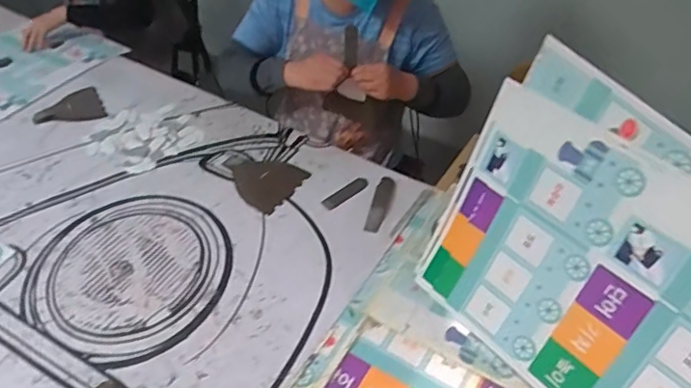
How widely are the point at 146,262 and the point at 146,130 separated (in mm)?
413

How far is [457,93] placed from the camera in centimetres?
137.9

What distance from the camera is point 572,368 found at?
818 mm

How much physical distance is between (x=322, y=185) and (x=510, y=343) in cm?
50.4

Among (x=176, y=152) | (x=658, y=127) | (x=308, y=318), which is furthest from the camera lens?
(x=176, y=152)

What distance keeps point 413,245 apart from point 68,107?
0.990 metres

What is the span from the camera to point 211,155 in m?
1.249

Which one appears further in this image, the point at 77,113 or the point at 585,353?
the point at 77,113

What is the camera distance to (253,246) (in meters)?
1.055

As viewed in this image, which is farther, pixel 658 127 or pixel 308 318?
pixel 308 318

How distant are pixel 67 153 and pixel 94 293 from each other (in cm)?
46.2

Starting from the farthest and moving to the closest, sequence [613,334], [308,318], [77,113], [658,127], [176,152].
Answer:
[77,113] > [176,152] > [308,318] > [613,334] > [658,127]

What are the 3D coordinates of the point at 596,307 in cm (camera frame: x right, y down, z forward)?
(36.7, 16.5, 78.5)

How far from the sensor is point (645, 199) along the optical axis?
2.355 feet

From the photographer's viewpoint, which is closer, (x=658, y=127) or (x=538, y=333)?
(x=658, y=127)

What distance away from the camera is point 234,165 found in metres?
1.228

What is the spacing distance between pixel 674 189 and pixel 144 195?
0.994m

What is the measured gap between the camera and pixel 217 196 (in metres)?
1.159

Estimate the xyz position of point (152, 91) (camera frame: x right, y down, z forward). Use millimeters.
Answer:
(-513, -274, 1436)

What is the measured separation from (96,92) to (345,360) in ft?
3.369

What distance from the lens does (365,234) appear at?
108.0 cm

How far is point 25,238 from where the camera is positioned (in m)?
1.115

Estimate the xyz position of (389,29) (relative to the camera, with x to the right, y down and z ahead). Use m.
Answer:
(0.103, -0.385, 1.262)
